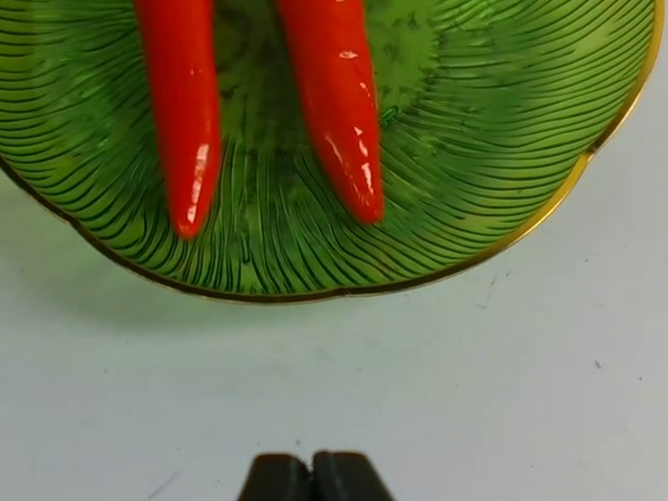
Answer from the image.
Input: Distance of the surface at (475, 422) from the lens in cm? Roughly is fine.
Output: 35cm
Input: Along the viewing direction, how far away is the surface at (305, 187) in cm? Roughly is fine.
Output: 37cm
Input: Please tell me the depth of the surface at (502, 342) as seen from the camera. Answer in cm. Roughly is fine.
Output: 36cm
Input: Is the gap between the camera and the surface at (106, 264) smaller than 89cm?
Output: Yes
Input: So how far away from us is the surface at (342, 188) in this picture in cm? Roughly is fine.
Output: 36cm
